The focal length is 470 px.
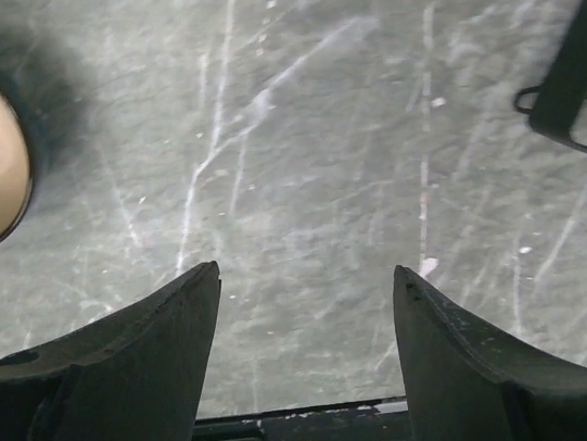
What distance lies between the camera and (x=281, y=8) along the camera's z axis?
293 mm

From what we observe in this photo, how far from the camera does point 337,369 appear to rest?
39.6 cm

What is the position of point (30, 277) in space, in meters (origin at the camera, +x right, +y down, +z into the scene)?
(-0.191, 0.042, 0.353)

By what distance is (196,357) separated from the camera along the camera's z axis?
4.91 inches

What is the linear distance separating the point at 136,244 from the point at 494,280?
0.28m

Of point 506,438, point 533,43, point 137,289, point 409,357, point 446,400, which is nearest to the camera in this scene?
point 506,438

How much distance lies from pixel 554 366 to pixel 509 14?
29.6 cm

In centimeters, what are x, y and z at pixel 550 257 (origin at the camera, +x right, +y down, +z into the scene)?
(20.9, 3.0, 36.5)

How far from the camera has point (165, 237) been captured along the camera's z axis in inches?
13.61

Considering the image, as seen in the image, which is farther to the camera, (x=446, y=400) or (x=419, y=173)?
(x=419, y=173)

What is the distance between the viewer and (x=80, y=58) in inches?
11.78

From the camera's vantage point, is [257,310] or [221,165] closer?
[221,165]

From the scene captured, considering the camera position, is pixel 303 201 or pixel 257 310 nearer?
pixel 303 201

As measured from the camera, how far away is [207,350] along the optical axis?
0.13 meters

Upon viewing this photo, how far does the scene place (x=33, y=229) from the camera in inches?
13.36

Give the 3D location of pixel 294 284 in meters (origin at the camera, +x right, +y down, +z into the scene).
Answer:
(0.001, 0.049, 0.364)

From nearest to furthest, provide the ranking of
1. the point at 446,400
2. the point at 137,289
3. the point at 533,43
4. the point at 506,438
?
the point at 506,438, the point at 446,400, the point at 533,43, the point at 137,289

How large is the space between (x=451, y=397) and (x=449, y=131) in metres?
0.28

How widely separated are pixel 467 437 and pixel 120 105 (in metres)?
0.30

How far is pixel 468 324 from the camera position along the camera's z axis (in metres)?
0.09

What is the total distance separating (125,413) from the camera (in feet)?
0.27

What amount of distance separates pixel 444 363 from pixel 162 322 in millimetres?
57

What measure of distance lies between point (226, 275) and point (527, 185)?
23.8 centimetres
